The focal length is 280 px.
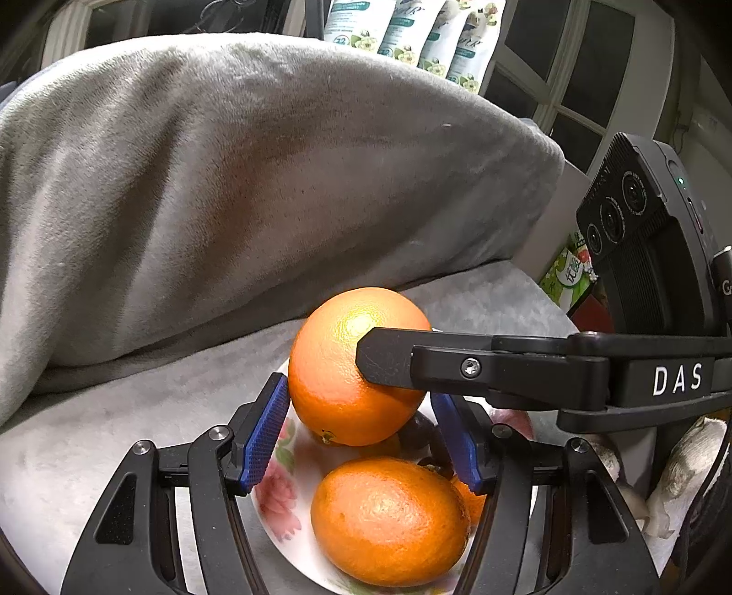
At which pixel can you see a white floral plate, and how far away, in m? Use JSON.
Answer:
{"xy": [274, 499], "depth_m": 0.107}

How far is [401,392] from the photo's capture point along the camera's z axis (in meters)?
0.103

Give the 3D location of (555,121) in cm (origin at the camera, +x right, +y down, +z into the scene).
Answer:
(127.2, -119.3, 121.0)

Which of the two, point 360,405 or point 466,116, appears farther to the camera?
point 466,116

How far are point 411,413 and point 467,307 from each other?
0.193 metres

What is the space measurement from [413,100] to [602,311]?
2.368ft

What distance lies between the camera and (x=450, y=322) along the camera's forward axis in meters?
0.254

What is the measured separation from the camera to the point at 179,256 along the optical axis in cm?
11.6

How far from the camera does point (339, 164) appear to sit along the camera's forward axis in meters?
0.142

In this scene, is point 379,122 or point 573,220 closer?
point 379,122

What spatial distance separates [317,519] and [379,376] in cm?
6.6

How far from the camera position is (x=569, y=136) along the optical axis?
1170 millimetres

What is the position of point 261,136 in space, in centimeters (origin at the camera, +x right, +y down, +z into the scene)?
(-4.4, -7.5, 10.5)

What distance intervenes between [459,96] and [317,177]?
4.76 inches

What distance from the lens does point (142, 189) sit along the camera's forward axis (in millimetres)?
87

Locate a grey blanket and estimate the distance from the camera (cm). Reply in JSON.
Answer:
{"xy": [228, 183], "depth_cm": 11.0}

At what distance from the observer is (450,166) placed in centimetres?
18.9

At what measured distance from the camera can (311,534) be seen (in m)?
0.100

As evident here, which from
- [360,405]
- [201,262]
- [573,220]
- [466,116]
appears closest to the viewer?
[360,405]
